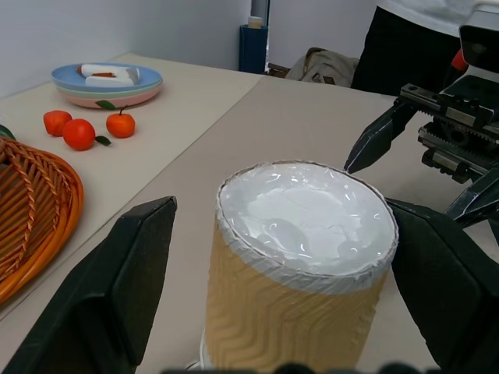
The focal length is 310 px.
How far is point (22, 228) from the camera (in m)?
0.24
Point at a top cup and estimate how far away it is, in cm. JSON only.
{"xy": [300, 266], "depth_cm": 7.4}
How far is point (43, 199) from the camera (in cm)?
27.3
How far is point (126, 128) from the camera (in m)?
0.44
